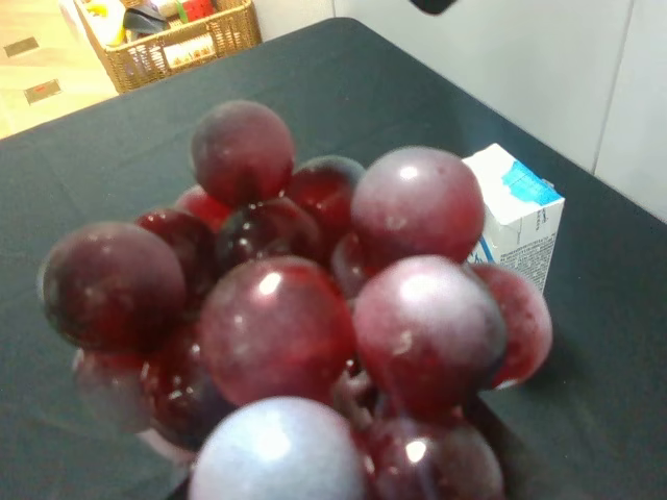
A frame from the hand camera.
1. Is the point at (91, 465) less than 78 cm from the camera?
Yep
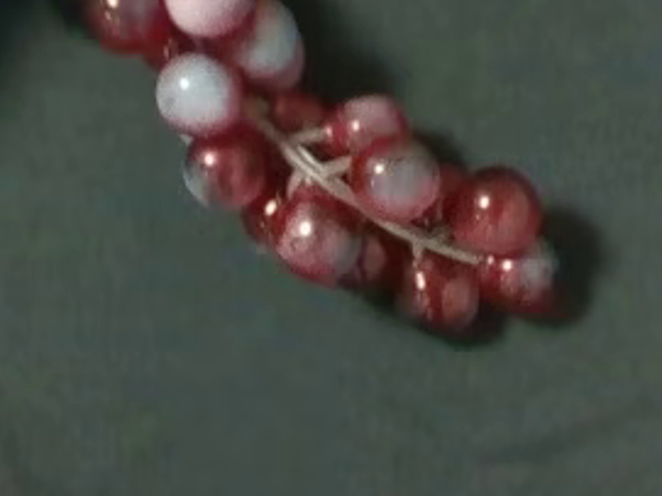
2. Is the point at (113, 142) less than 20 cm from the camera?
Nope
